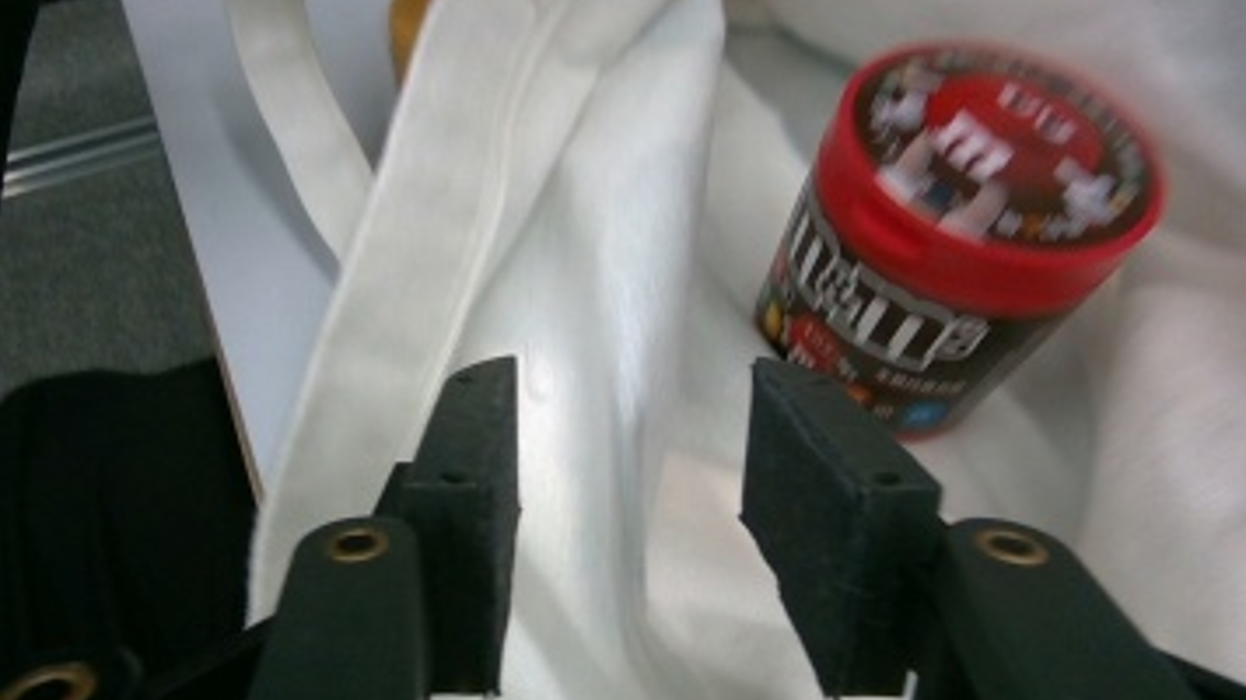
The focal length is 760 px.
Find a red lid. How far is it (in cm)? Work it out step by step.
Pixel: (985, 169)
Edge pixels: (838, 116), (1133, 245)
Size in pixels = √((1133 − 838)² + (245 − 116)²) = 322 px
True size ≈ 5.9 cm
Depth = focal length × true size / size in pixels = 760 × 5.9 / 322 = 13.9 cm
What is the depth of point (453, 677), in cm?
7.7
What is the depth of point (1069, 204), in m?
0.140
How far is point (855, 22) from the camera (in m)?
0.232
